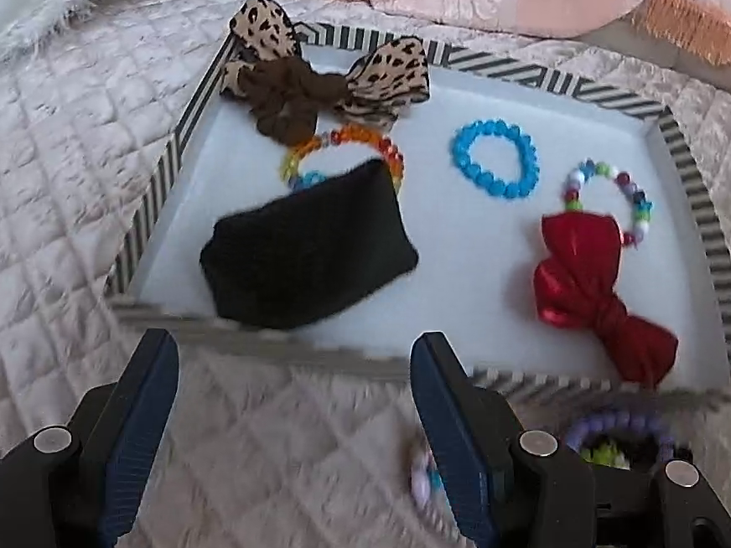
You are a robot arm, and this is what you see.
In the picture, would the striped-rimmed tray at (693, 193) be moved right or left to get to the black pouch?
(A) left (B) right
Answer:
A
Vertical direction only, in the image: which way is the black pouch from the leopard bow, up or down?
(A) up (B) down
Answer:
B
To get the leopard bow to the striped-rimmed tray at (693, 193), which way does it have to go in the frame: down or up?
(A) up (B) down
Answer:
B
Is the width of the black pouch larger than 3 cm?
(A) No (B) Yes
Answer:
B
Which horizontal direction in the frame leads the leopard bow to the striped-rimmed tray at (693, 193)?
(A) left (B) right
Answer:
B
